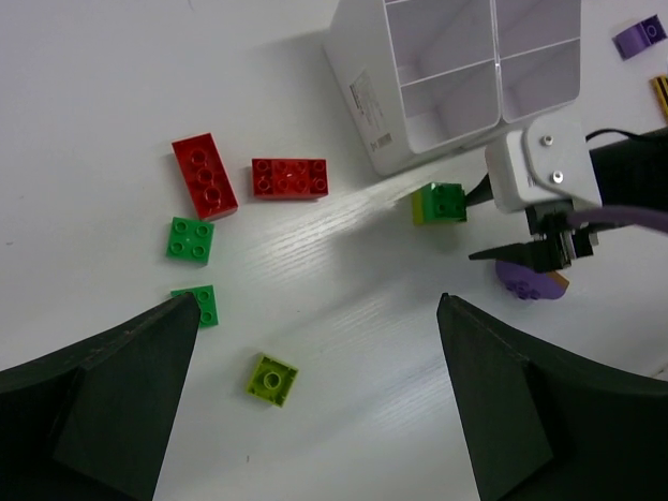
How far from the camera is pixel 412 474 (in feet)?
1.210

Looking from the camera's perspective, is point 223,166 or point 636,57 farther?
point 636,57

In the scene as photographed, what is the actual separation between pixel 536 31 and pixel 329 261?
11.56 inches

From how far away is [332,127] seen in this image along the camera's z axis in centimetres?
38.8

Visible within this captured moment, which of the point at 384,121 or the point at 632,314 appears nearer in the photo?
the point at 384,121

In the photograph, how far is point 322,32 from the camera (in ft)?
1.302

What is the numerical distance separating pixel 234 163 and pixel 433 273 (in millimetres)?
207

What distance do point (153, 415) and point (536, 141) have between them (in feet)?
0.705

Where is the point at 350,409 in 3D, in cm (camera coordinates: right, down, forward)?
(1.4, 13.7, 36.1)

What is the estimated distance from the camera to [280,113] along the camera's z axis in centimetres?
37.5

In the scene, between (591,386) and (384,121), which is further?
(384,121)

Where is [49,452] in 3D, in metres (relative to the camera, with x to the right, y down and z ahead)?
(-0.050, 0.036, 0.073)

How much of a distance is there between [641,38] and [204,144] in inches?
20.46

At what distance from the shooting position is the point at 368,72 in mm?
337

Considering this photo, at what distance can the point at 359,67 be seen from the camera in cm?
34.7

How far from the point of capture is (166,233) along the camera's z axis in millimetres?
337

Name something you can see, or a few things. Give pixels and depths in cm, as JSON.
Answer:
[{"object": "white tray", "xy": [364, 91], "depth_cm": 35.6}, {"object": "purple brick", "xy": [530, 282], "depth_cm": 39.2}]

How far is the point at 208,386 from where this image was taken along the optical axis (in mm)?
332
